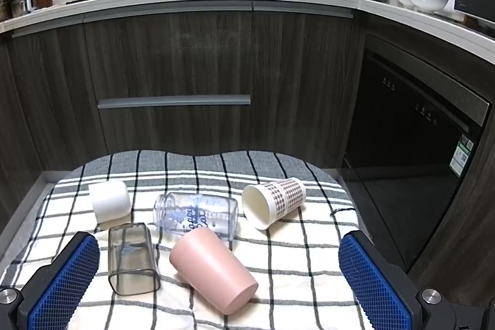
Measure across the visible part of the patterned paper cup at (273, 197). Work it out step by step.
Physical size ≈ 5.9 cm
Edge pixels: (271, 182), (277, 219)
Apparent size = √((277 - 271)² + (219 - 182)²) = 37 px
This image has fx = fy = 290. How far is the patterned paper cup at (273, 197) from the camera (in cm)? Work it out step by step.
Distance = focal length × physical size / apparent size = 290 × 5.9 / 37 = 46.2 cm
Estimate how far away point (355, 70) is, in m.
0.975
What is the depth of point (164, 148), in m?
1.187
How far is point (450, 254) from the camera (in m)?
0.475
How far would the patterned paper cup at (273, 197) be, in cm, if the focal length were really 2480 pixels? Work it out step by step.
Distance = focal length × physical size / apparent size = 2480 × 5.9 / 37 = 395.5 cm
